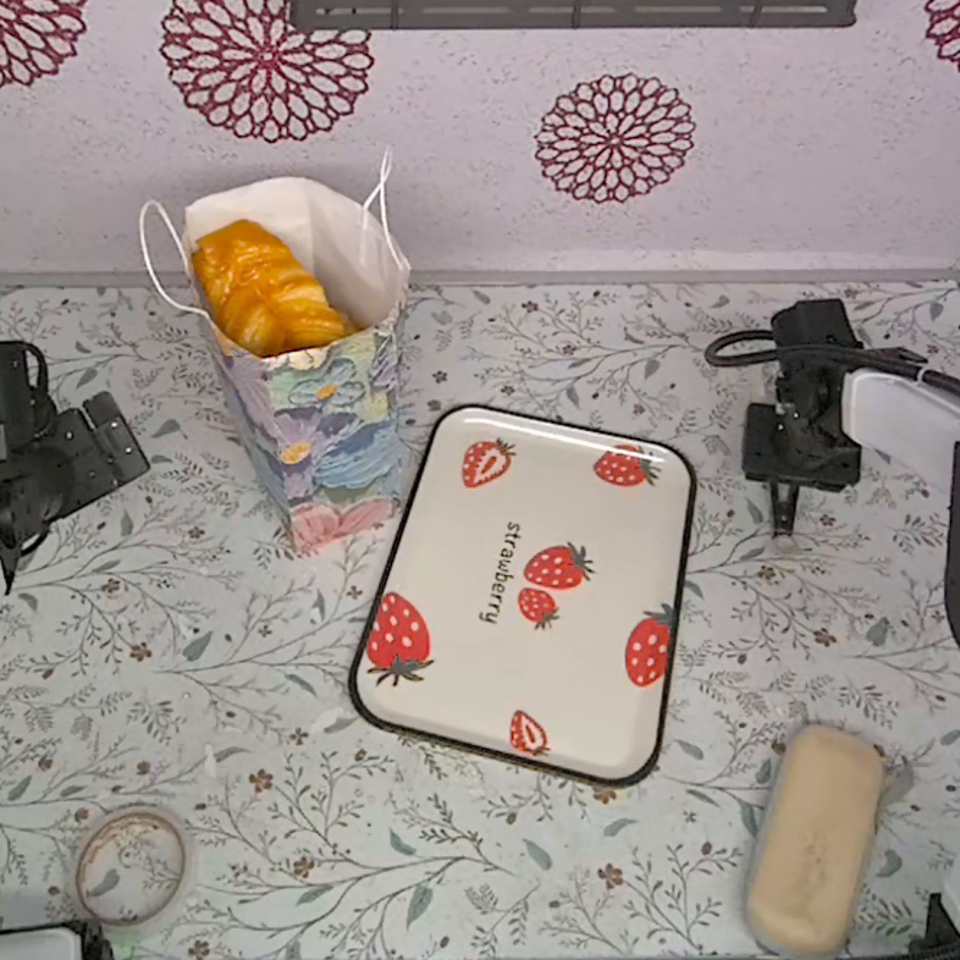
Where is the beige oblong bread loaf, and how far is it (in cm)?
(822, 802), 83.8 cm
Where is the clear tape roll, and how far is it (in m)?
(134, 855), 0.843 m
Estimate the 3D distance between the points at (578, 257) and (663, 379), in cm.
20.3
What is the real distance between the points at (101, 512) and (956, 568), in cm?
75.6
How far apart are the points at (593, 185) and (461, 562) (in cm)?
46.5
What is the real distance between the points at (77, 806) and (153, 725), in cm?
8.4
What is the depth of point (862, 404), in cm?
76.5
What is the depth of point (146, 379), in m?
1.151
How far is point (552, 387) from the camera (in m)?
1.143
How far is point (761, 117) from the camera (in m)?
1.134
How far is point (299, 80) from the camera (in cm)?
108.7
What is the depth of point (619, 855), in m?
0.844
